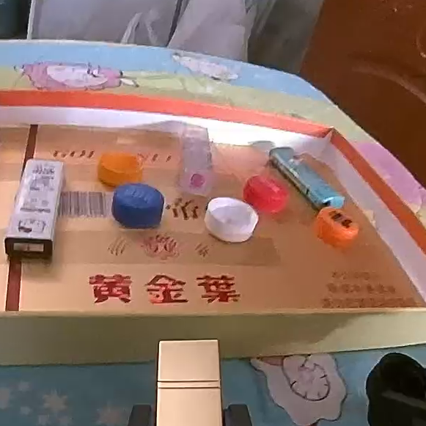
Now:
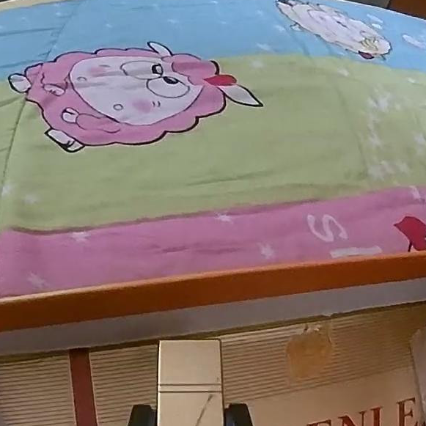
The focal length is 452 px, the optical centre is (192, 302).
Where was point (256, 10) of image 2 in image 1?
[157, 56]
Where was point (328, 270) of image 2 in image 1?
[134, 99]
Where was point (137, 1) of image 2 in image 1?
[88, 47]
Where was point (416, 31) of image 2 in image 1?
[267, 74]
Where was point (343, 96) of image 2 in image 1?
[188, 87]
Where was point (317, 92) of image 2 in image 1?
[173, 85]
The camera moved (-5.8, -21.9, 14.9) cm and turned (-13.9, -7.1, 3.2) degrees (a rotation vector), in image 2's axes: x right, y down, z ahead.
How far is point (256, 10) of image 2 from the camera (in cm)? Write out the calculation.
In image 1: (157, 56)
Lens distortion: too large to triangulate
Depth by eye ≈ 29.7 cm
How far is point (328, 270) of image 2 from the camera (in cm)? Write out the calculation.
In image 1: (134, 99)
Lens distortion: too large to triangulate
Depth by eye ≈ 12.9 cm
